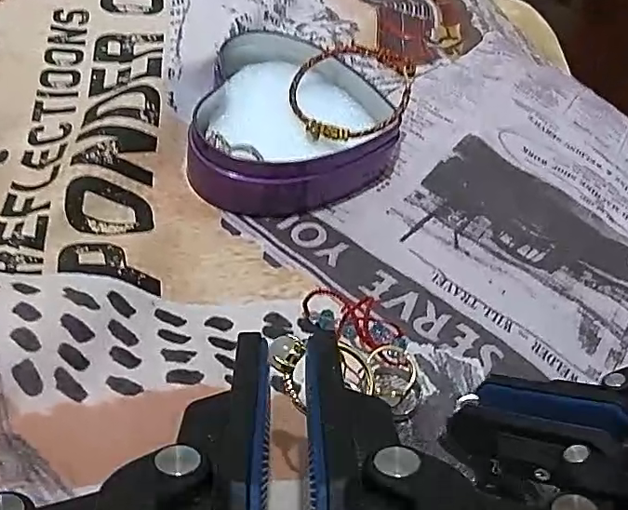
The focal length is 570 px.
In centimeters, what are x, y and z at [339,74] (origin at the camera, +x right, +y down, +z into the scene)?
(1.4, -9.5, 29.2)

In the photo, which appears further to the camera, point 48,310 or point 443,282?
point 443,282

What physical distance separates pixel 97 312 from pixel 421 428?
119mm

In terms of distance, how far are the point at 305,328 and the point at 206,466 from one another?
140 mm

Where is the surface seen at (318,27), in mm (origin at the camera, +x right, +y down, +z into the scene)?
(4, -153, 364)

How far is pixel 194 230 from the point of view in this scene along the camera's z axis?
9.70 inches

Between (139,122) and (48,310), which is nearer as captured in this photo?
(48,310)

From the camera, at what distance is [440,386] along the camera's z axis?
207mm

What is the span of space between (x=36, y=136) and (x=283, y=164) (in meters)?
0.125

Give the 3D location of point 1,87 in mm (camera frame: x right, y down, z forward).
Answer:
(-161, -84, 254)

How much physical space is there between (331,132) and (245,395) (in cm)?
18.9

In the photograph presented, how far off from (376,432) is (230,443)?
24mm

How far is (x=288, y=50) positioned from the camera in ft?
0.976

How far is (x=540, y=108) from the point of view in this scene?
342mm

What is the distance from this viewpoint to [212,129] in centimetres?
25.4

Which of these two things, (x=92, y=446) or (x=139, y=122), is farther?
(x=139, y=122)

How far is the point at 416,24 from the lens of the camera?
427mm

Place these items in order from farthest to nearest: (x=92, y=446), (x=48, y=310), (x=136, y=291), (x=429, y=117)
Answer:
(x=429, y=117) > (x=136, y=291) > (x=48, y=310) > (x=92, y=446)

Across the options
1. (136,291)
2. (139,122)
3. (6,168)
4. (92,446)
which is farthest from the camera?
(139,122)

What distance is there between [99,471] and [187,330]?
7.5 centimetres

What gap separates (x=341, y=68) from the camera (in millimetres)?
288

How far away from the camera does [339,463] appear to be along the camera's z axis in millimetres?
84

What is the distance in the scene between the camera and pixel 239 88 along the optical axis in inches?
11.09
